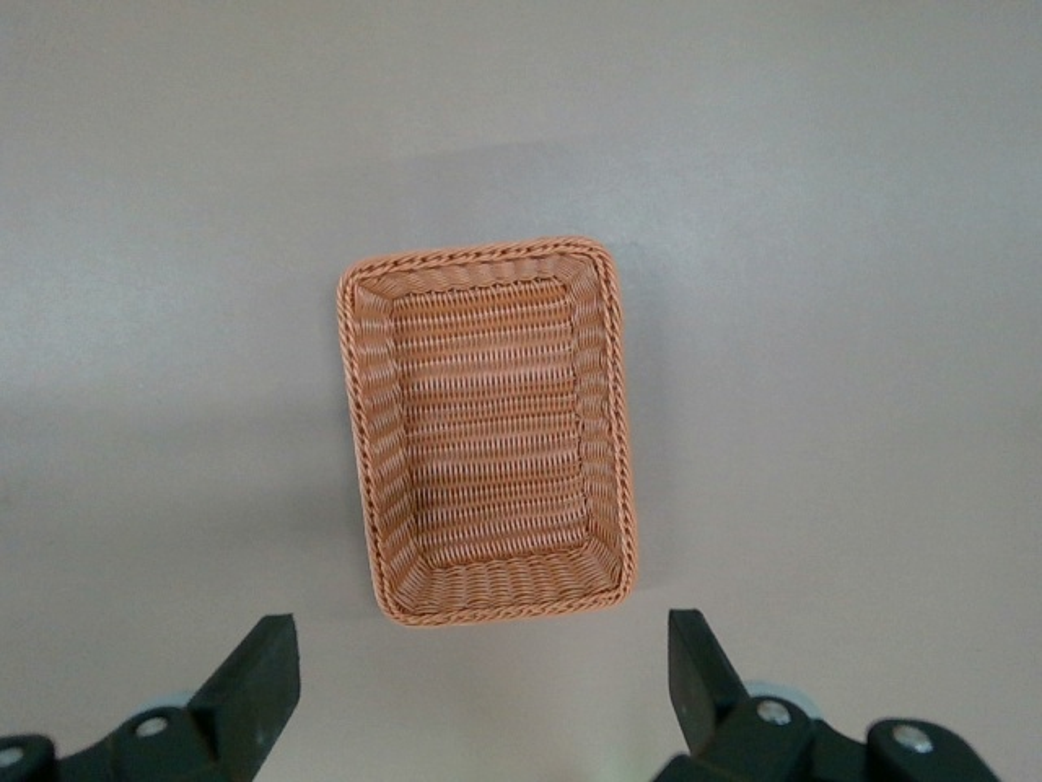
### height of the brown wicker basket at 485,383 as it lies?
I'd say 0.061 m.

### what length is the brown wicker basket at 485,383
I'd say 0.344 m.

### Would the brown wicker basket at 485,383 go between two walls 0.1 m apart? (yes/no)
no

